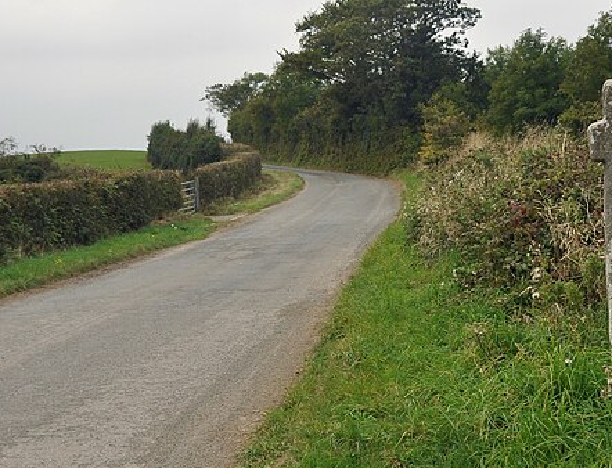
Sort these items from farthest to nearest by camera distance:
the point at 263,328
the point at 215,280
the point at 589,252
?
the point at 215,280 > the point at 263,328 > the point at 589,252

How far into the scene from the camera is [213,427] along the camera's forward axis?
6.59 meters

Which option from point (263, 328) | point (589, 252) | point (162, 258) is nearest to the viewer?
point (589, 252)

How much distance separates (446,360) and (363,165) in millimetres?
53626

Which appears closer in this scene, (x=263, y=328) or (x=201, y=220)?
(x=263, y=328)

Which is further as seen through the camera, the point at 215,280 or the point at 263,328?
the point at 215,280

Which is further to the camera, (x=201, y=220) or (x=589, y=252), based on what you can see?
(x=201, y=220)

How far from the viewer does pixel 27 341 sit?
1011 cm

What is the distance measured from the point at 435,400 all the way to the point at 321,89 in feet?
213

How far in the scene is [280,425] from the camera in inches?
247

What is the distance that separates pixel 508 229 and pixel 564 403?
13.7 ft

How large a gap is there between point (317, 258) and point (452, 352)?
33.8 feet

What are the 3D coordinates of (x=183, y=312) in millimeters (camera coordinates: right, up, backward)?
(-1611, -1036, -11569)

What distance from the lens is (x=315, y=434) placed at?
18.8ft

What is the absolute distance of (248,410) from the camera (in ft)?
22.9

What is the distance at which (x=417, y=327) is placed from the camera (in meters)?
8.16

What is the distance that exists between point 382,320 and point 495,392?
3860mm

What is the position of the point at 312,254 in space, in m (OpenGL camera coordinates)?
(0.14, -0.41, -17.78)

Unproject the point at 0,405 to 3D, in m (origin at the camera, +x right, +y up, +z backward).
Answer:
(-2.52, -1.42, -7.38)

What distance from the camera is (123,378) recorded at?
812 cm

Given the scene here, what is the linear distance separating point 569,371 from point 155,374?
4473mm

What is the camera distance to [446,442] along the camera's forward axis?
498cm

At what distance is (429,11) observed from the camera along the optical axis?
5703 cm
